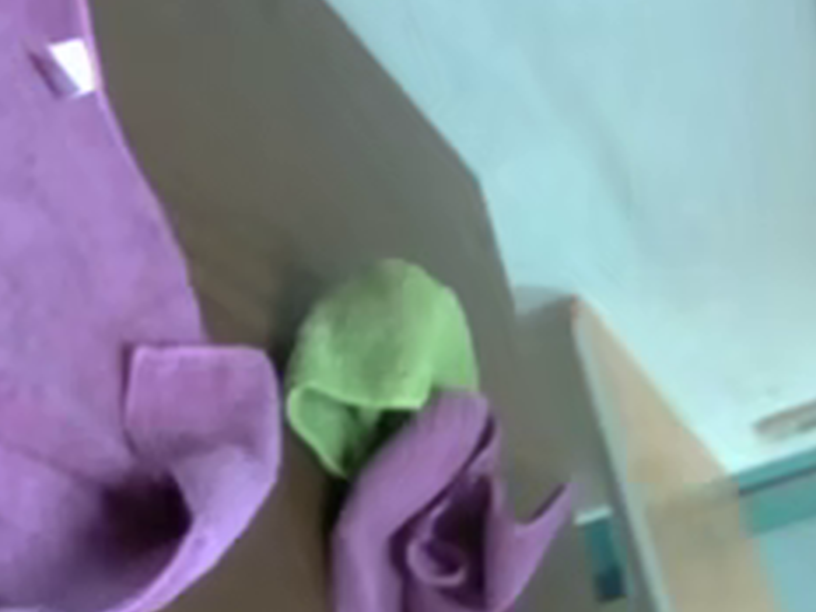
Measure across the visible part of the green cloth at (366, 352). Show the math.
Actual size ≈ 6.8 cm
Endpoints: (326, 299), (410, 411)
Size in the image = √((410 − 326)² + (411 − 299)²) = 140 px
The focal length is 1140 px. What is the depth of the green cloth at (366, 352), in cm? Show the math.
Distance from the camera = focal length × actual size ÷ size in the image = 1140 × 6.8 ÷ 140 = 55.4 cm
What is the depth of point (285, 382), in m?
0.535
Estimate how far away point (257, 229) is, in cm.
57.3
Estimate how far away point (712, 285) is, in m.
1.429
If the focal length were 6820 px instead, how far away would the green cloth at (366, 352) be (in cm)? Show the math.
Distance from the camera = focal length × actual size ÷ size in the image = 6820 × 6.8 ÷ 140 = 331.3 cm
